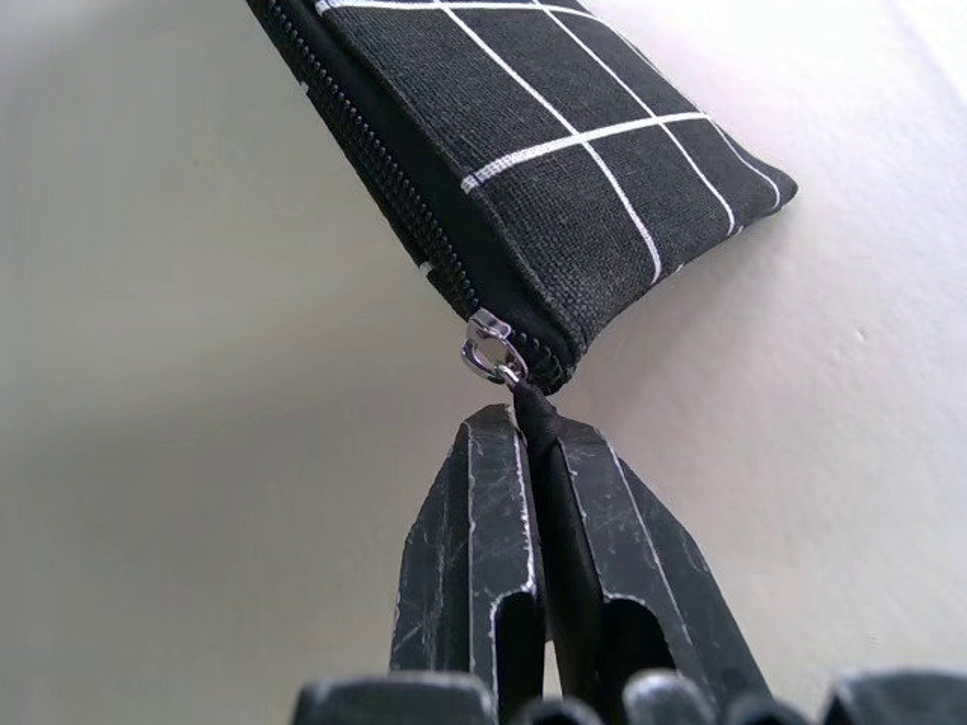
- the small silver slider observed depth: 9 centimetres
